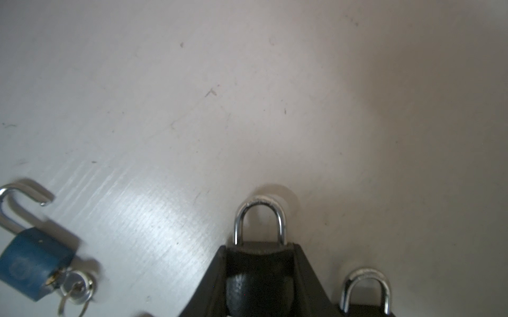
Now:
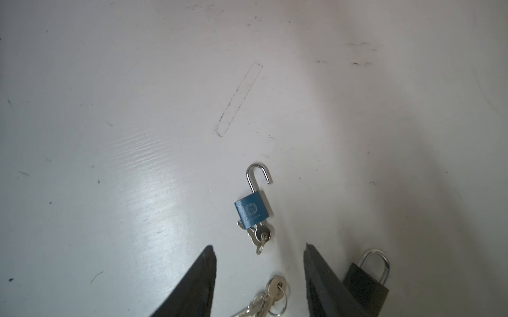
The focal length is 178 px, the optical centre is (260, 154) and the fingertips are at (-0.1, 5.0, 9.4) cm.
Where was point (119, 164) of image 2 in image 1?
out of view
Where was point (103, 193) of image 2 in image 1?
out of view
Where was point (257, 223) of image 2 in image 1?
[44, 281]
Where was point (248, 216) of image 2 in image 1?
[16, 288]
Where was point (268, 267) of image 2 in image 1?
out of view
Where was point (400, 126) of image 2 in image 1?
out of view
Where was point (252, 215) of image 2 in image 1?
[27, 279]
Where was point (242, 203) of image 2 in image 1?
[2, 270]
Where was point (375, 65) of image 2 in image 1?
out of view
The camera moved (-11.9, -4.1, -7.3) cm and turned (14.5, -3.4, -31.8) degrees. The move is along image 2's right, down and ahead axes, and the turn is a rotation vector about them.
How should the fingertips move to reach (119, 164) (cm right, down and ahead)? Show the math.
Match in image 1: out of view, so can't triangulate
Estimated depth ≈ 17.4 cm
Right of the camera = (x - centre x) · depth / focal length = (119 - 260) · 17.4 / 178 = -13.8 cm
Down from the camera = (y - centre y) · depth / focal length = (164 - 154) · 17.4 / 178 = 1.0 cm
From the fingertips = (right, down, depth) - fingertips = (-13.8, 1.0, 17.4) - (-0.1, 5.0, 9.4) = (-13.7, -4.0, 8.0) cm
Would closing now pinch that exact spot? no
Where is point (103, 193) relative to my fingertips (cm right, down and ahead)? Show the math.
Match in image 1: out of view, so can't triangulate
Estimated depth ≈ 16.8 cm
Right of the camera ≈ -14.9 cm
Down from the camera ≈ 3.5 cm
From the fingertips = (right, down, depth) - fingertips = (-14.9, 3.5, 16.8) - (-0.1, 5.0, 9.4) = (-14.8, -1.5, 7.4) cm
Would closing now pinch that exact spot? no
